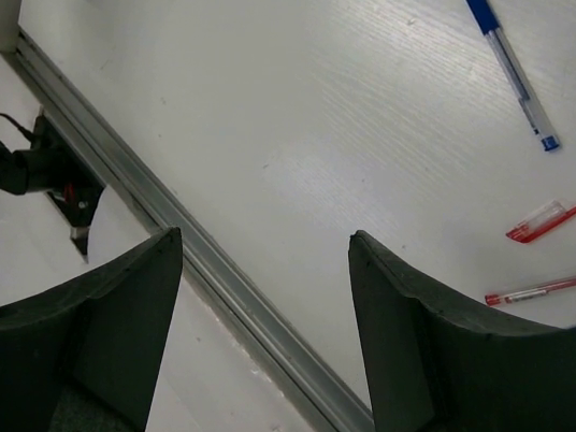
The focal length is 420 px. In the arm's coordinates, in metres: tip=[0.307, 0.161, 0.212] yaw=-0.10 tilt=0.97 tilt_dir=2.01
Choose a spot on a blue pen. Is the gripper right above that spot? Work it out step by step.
Blue pen: pixel (477, 1)
Going straight down, the gripper lands at: (435, 192)
Offset right in the image ≈ 0.027 m
Offset up in the image ≈ 0.125 m
Image right, in the arm's axes = (cos(yaw), sin(yaw)) = (cos(-0.10), sin(-0.10)) = (0.995, -0.100)
Image up, in the arm's axes = (-sin(yaw), cos(yaw)) = (0.100, 0.995)
Move = offset right · image right + offset up · image up = 0.027 · (0.995, -0.100) + 0.125 · (0.100, 0.995) = (0.039, 0.122) m
New position = tip + move = (0.307, 0.161) + (0.039, 0.122) = (0.346, 0.283) m
Length of the move = √(0.039² + 0.122²) = 0.128 m
Lined up (within 0.02 m)? 0.128 ≥ 0.02, so no
